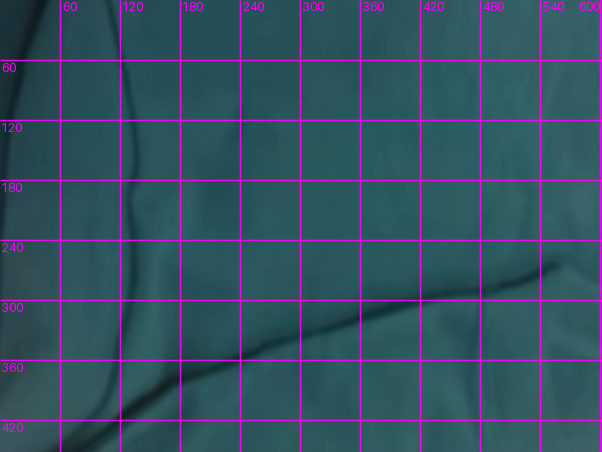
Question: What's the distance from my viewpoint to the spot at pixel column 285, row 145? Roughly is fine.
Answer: ~25 centimetres

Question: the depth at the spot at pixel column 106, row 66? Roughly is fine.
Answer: ~22 centimetres

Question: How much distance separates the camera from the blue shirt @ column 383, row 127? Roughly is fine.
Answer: ~25 centimetres

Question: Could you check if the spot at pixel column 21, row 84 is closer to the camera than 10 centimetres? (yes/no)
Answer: no

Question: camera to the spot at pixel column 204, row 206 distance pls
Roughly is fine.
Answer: ~25 centimetres

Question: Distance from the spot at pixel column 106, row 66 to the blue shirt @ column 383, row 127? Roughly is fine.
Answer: ~8 centimetres

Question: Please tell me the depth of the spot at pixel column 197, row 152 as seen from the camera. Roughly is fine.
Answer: ~24 centimetres

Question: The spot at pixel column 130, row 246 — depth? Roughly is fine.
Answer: ~24 centimetres

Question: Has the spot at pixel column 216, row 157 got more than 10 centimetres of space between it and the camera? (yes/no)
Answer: yes

